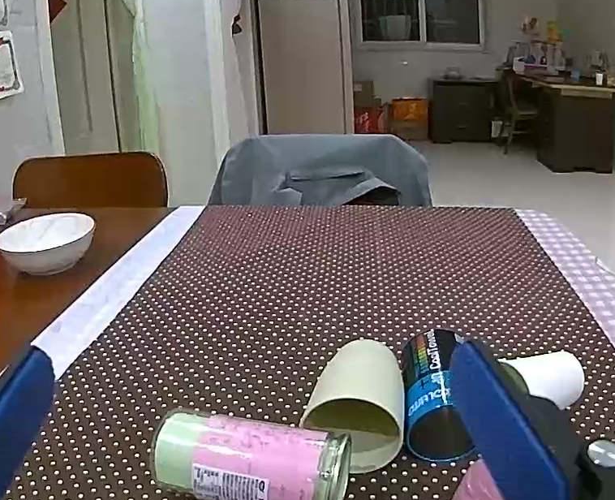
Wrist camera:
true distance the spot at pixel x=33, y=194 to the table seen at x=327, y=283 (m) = 0.86
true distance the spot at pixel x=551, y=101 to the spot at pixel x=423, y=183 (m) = 3.22
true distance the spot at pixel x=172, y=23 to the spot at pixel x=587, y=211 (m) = 2.72
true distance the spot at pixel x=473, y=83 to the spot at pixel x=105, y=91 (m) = 3.53
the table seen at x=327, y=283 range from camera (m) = 0.67
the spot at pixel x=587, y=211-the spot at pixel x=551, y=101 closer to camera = spot at pixel x=587, y=211
